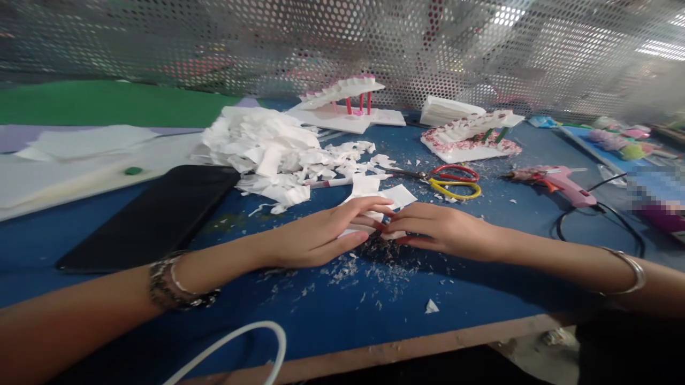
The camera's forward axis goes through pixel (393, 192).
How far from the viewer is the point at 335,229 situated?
15.0 centimetres

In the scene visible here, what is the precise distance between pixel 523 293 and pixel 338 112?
50.5 cm

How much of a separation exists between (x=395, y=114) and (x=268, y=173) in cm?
34.9

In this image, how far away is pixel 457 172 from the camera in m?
0.32

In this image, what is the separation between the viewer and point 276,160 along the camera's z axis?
24.1 centimetres

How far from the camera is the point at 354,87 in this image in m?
0.33

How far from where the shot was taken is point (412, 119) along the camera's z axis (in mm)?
442

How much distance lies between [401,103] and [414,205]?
0.42 m

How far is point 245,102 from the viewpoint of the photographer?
1.297ft

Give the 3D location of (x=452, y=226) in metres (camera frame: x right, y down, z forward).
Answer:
(0.052, 0.040, 0.149)

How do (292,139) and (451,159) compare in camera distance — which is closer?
(292,139)

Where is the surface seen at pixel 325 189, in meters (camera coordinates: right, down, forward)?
(-0.098, -0.005, 0.250)

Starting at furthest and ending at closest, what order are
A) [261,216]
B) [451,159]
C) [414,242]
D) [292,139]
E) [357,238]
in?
1. [451,159]
2. [292,139]
3. [261,216]
4. [414,242]
5. [357,238]

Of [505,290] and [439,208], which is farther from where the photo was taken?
[505,290]

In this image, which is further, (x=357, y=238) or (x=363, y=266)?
(x=363, y=266)

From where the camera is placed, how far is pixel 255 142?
0.23m

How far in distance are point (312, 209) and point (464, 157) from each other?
298 millimetres

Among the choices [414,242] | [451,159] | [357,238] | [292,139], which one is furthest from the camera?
[451,159]

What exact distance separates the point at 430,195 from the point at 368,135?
222 millimetres

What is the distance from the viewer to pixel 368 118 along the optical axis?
37.8cm

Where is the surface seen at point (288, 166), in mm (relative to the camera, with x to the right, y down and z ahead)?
(-151, -50, 246)

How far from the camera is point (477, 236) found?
149 mm

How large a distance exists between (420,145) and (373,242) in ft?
0.92
